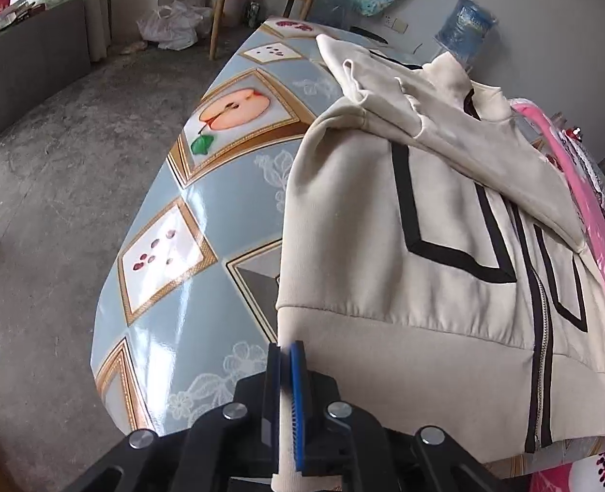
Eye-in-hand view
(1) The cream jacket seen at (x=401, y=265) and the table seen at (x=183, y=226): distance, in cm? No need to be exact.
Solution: 14
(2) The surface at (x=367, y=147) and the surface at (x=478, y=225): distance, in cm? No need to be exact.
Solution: 12
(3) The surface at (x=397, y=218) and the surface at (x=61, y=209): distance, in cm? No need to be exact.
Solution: 81
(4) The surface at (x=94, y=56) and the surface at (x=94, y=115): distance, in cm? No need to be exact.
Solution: 46
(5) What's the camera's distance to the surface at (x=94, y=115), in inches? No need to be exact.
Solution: 31
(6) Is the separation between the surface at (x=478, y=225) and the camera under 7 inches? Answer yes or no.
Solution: no
